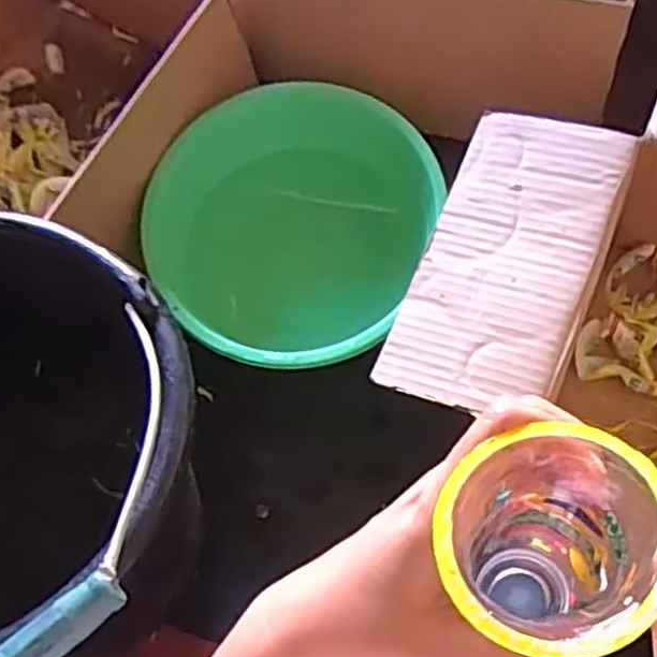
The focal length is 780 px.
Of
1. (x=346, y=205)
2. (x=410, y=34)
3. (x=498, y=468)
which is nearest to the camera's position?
(x=498, y=468)

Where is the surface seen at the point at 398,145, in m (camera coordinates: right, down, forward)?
(0.056, -0.129, 0.627)

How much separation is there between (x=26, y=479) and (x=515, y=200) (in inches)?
17.01

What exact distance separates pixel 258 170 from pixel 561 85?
0.990 ft

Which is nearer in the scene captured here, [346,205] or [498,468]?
[498,468]

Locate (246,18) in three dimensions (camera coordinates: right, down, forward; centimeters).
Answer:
(-6.1, -23.7, 71.1)

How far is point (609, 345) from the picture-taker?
63.0 centimetres

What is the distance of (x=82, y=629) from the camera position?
0.329 metres

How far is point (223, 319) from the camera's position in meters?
0.652

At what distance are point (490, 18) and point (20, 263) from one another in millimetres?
441

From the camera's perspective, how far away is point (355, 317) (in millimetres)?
642

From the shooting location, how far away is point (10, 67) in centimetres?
82.1

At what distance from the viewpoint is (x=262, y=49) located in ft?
2.380

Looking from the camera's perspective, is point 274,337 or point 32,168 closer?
point 274,337

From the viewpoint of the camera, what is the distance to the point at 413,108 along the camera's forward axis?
2.502 ft

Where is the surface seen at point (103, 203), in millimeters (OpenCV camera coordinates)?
(-164, -83, 632)

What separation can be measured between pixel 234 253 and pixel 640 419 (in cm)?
34.6

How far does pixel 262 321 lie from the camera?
0.649 meters

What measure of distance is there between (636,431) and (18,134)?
588 millimetres

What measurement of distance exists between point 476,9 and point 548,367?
36.7cm

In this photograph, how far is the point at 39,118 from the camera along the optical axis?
778 mm

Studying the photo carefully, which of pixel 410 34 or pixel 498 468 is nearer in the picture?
pixel 498 468

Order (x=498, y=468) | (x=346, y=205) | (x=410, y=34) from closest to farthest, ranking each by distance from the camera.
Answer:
(x=498, y=468) < (x=346, y=205) < (x=410, y=34)
